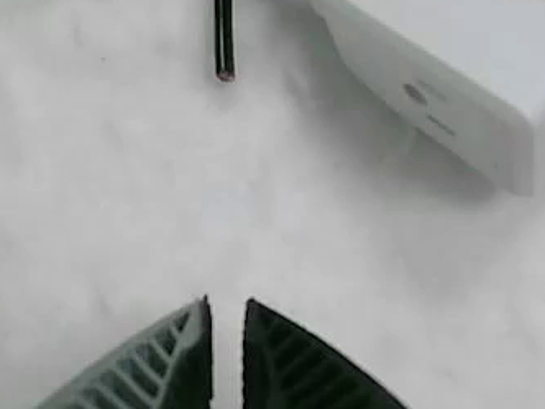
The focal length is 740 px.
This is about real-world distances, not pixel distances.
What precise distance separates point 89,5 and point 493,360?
10.7 centimetres

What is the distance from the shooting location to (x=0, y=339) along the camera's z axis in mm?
148

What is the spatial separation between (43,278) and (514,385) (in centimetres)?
9.0

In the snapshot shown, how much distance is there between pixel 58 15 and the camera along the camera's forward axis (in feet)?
0.522

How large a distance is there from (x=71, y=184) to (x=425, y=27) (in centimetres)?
7.7

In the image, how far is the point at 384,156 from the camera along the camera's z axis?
140 millimetres

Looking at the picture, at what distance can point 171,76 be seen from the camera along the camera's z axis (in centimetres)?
15.1

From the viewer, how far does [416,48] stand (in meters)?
0.120

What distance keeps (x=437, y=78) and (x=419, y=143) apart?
22 mm

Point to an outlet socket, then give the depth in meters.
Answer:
[460, 58], 0.117 meters

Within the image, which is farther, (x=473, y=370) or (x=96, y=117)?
(x=96, y=117)

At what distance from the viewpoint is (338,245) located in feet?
0.455

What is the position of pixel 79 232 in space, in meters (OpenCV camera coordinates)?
(-0.039, 0.006, 0.149)

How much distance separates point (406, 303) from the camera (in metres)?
0.135

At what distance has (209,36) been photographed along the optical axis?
0.495 ft

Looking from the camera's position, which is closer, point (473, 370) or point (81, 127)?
point (473, 370)

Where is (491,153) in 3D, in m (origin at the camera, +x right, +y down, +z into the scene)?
(0.036, -0.009, 0.126)
